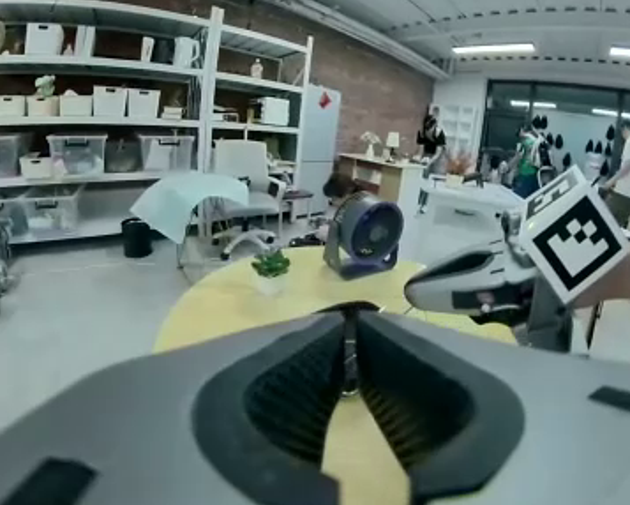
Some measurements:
How much distance lies between the point at (x=136, y=4) and the point at (x=352, y=424), point to point in metres?
Answer: Approx. 3.22 m.
Looking at this photo, what's the depth of the point at (x=352, y=424) in metres?
Answer: Approx. 0.30 m.
What is the Euclidean distance between the point at (x=170, y=269) and the point at (x=447, y=191) in metres?
Answer: Approx. 1.94 m.
Depth reading at the point at (x=375, y=83) in metres?
Answer: Approx. 3.58 m.
Is distance camera to the point at (x=447, y=191) smaller than 1.1 m? Return a boolean.
Answer: False
I want to know how far the point at (x=170, y=269) is from the camera. I need it in metres.
Answer: Approx. 1.90 m.
Can you tell me which is farther away, the point at (x=136, y=4) or the point at (x=232, y=297)?
Answer: The point at (x=136, y=4).
